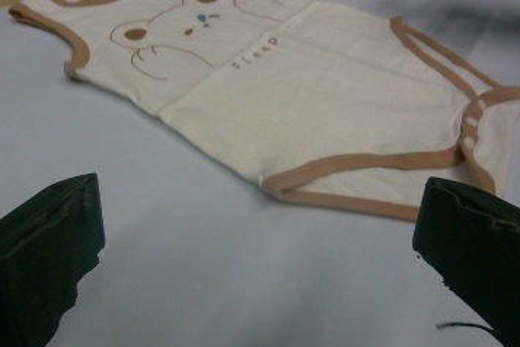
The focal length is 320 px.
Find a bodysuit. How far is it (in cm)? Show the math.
Position in the image: (328, 95)
Edge pixels: (72, 52), (511, 144)
Span in pixels = sqrt((511 - 72)^2 + (144 - 52)^2) = 449 px
Real span: about 35.3 cm
Depth = focal length * real span / span in pixels = 320 * 35.3 / 449 = 25.2 cm
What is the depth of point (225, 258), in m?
0.160
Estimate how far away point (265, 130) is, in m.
0.221
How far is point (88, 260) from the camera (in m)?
0.078
